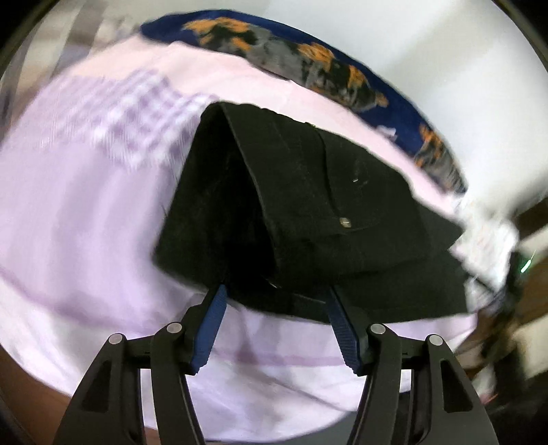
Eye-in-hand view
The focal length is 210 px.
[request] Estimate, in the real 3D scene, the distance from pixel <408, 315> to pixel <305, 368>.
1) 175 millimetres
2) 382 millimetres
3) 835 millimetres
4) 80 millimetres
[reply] 1) 175 millimetres
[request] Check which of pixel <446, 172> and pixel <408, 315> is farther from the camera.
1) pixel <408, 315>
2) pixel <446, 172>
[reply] 2) pixel <446, 172>
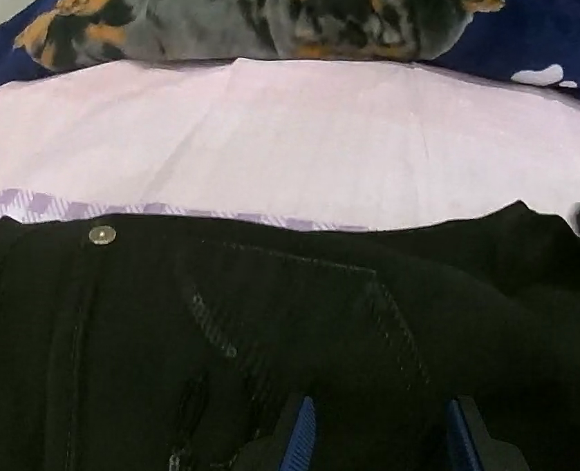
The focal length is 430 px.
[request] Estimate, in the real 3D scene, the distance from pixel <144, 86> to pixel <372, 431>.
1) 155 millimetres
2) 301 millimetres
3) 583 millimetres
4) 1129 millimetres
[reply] 2) 301 millimetres
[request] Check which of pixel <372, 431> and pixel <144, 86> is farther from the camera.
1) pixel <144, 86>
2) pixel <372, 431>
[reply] 1) pixel <144, 86>
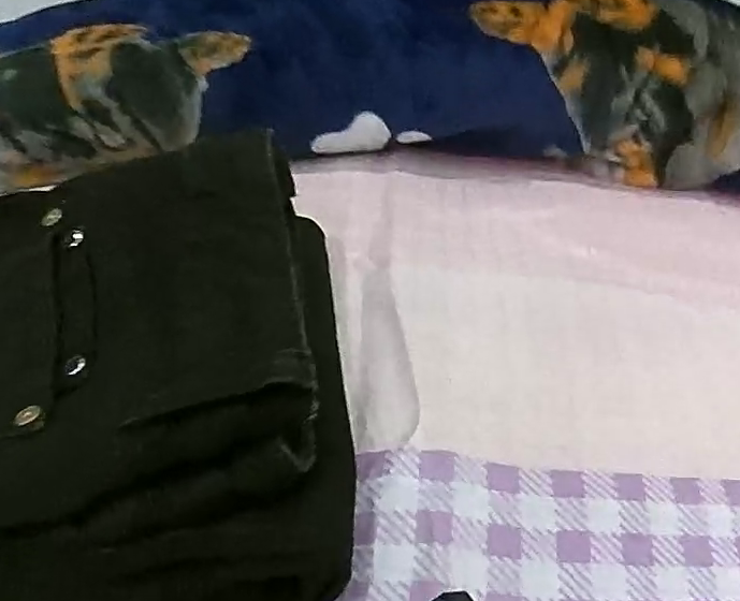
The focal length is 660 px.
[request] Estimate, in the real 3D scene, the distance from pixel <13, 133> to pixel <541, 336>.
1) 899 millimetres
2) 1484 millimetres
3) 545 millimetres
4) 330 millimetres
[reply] 4) 330 millimetres
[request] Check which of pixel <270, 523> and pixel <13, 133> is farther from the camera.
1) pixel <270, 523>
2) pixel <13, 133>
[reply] 2) pixel <13, 133>
